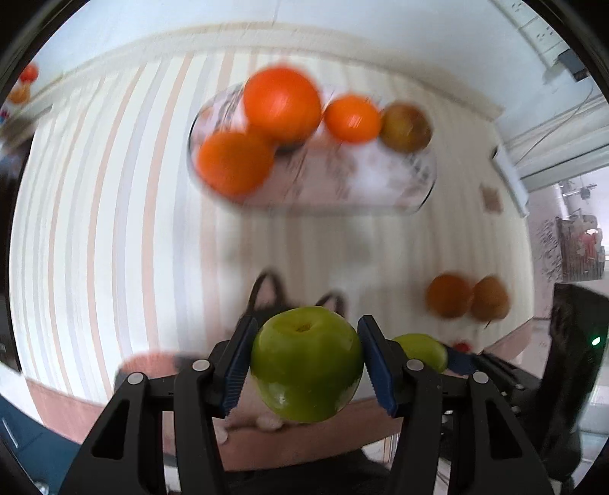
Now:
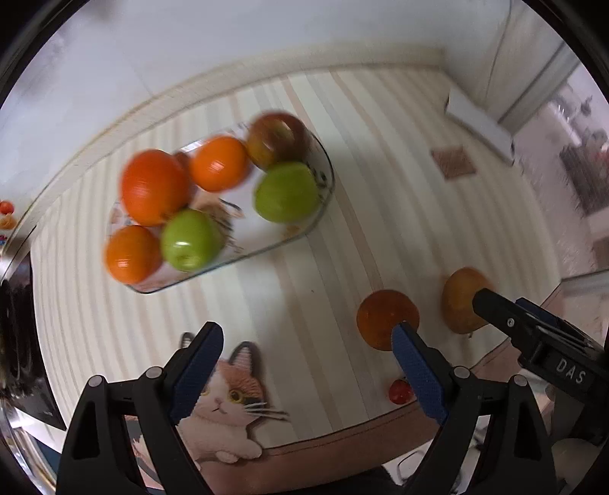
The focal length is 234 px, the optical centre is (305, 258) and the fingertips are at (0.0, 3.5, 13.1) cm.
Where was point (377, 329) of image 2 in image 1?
[450, 299]
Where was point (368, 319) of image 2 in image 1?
[443, 290]
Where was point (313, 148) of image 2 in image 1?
[426, 148]
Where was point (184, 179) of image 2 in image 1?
[319, 115]
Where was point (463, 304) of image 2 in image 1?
[492, 301]
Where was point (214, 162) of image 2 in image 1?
[353, 116]
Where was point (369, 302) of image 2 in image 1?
[443, 278]
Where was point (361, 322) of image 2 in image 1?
[432, 292]
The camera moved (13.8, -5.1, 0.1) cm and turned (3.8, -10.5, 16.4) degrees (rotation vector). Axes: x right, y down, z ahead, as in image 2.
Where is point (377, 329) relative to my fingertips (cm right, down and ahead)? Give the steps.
In image 1: (450, 299)
Lens distortion: too large to triangulate
Depth ≈ 17.6 cm
Right of the camera ≈ 5.8 cm
Down from the camera ≈ 5.7 cm
From the fingertips = (right, down, depth) - fingertips = (5.8, 5.7, 17.6) - (0.0, 3.5, 13.1) = (5.8, 2.2, 4.5) cm
If I closed now, would that point be between the fingertips? no
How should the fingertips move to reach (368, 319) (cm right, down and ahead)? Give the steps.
In image 1: (443, 290)
Lens distortion: too large to triangulate
Depth ≈ 18.3 cm
Right of the camera ≈ 5.1 cm
Down from the camera ≈ 5.0 cm
From the fingertips = (right, down, depth) - fingertips = (5.1, 5.0, 18.3) - (0.0, 3.5, 13.1) = (5.1, 1.5, 5.2) cm
If I closed now, would that point be between the fingertips? no
